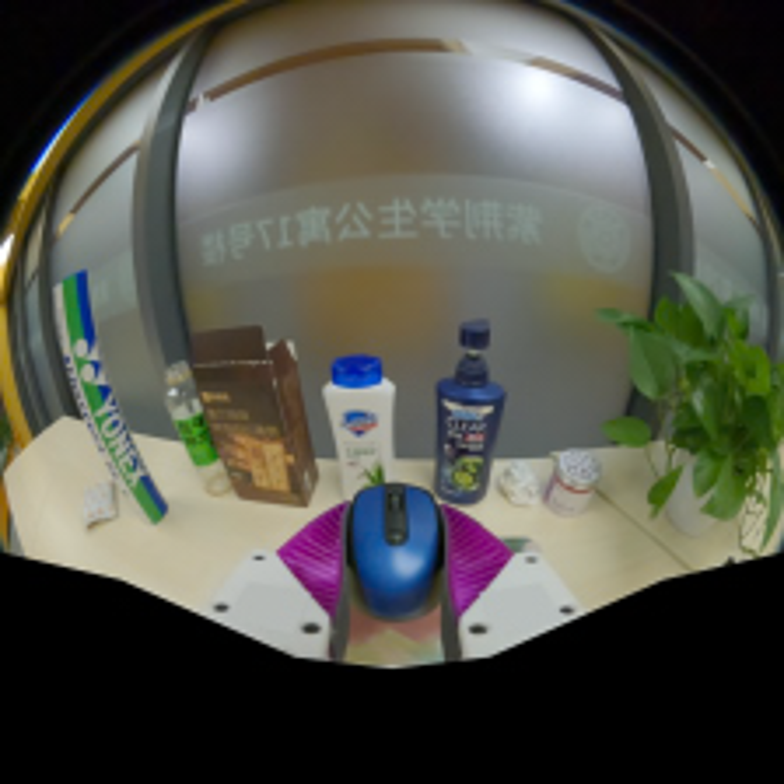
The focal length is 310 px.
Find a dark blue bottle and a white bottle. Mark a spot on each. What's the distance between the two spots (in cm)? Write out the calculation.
Dark blue bottle: at (470, 404), depth ≈ 31.9 cm
White bottle: at (362, 404), depth ≈ 32.5 cm
Gap across the image ≈ 11.5 cm
Depth gap = 32.5 − 31.9 = 0.6 cm
Distance = √(gap across the image² + depth gap²) = √(11.5² + 0.6²) = 11.5 cm
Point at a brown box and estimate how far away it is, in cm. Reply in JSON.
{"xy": [250, 386], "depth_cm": 31.0}
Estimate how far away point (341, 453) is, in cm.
36.1
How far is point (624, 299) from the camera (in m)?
0.414
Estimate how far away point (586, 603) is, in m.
0.223
